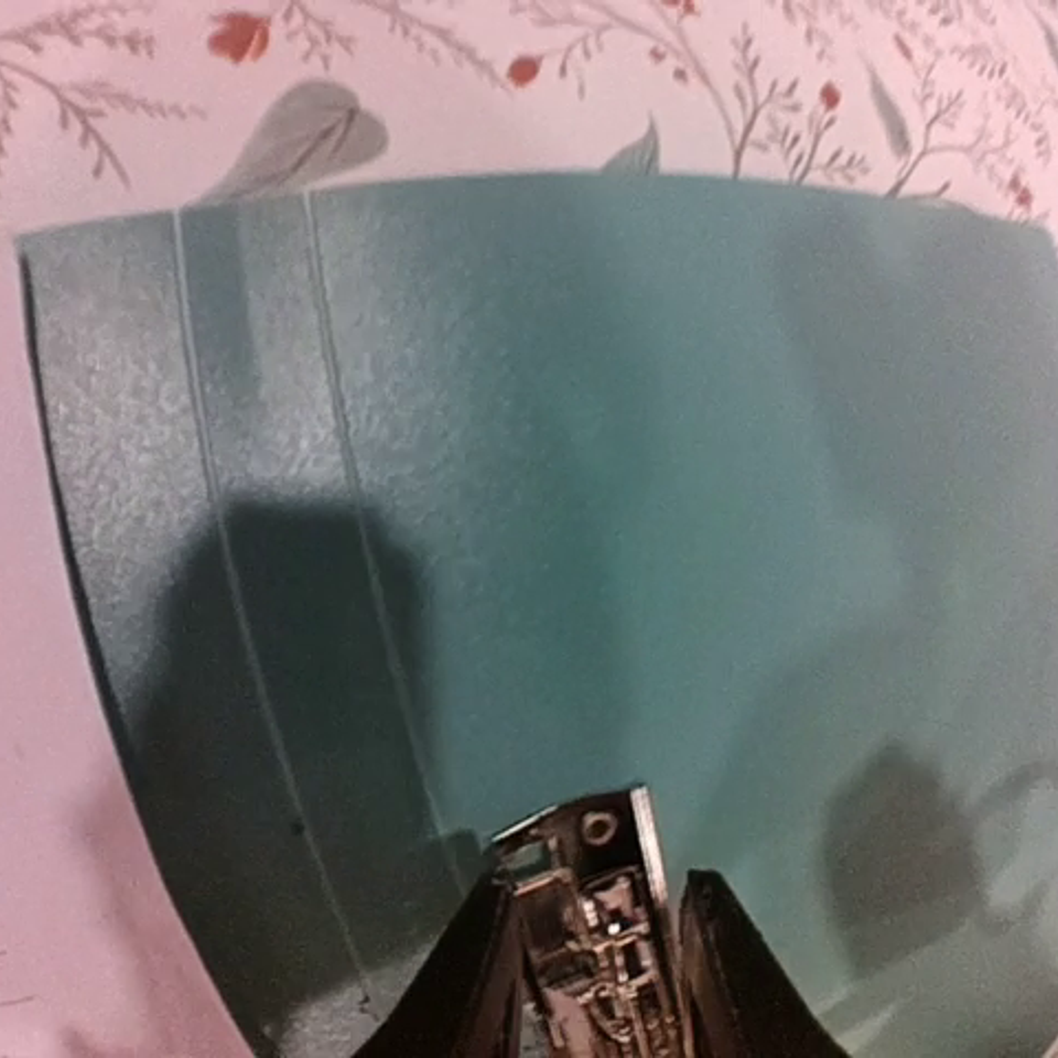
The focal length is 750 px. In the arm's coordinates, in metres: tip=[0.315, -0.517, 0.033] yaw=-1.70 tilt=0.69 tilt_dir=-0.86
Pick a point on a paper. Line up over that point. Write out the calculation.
Paper: pixel (45, 946)
Where the gripper would land: (528, 848)
Error right in the image ≈ -0.078 m
Error up in the image ≈ -0.010 m
Image right, in the arm's axes = (cos(yaw), sin(yaw)) = (cos(-1.70), sin(-1.70)) = (-0.129, -0.992)
Image up, in the arm's axes = (-sin(yaw), cos(yaw)) = (0.992, -0.129)
Move = error right × image right + error up × image up = -0.078 × (-0.129, -0.992) + (-0.010) × (0.992, -0.129) = (0.000, 0.079) m
Goal = tip + move = (0.315, -0.517) + (0.000, 0.079) = (0.315, -0.438) m
Length of the move = √(0.000² + 0.079²) = 0.079 m
Lined up already (within 0.02 m)? 0.079 ≥ 0.02, so no
